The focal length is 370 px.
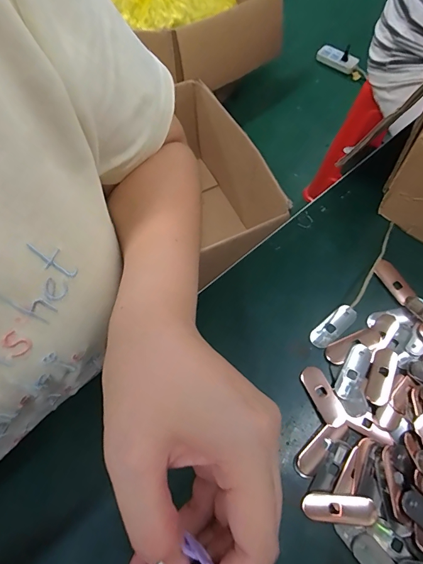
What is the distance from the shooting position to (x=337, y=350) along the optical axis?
324 mm

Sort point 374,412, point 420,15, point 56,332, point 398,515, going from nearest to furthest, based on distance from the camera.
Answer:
point 56,332 → point 398,515 → point 374,412 → point 420,15

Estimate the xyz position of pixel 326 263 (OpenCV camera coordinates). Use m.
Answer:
(0.113, -0.018, 0.363)

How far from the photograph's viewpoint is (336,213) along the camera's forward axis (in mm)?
387

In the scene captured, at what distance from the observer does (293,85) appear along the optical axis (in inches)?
57.42

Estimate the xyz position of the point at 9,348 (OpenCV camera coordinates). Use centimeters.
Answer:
(-10.9, 3.6, 20.1)

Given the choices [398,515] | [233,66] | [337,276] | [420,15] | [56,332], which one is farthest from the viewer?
[233,66]

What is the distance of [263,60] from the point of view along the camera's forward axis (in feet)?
3.992

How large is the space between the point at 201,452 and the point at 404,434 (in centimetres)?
22.1

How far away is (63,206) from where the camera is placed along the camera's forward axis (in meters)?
0.197

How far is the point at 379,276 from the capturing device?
1.157 ft

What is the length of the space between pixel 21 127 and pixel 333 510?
0.313 metres

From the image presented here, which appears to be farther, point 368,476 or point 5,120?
point 368,476

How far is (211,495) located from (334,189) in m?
0.330

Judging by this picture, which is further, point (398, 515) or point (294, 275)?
point (294, 275)

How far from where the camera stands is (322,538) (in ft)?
0.879

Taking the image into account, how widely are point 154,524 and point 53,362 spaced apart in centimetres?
12.3

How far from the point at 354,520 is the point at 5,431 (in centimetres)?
25.0

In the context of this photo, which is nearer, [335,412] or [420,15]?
[335,412]

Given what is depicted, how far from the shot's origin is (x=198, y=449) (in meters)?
0.137

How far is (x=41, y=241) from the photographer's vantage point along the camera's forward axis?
7.42 inches

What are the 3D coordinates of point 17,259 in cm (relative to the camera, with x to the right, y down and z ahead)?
(-9.5, -1.1, 18.2)

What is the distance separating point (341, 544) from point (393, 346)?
6.22 inches
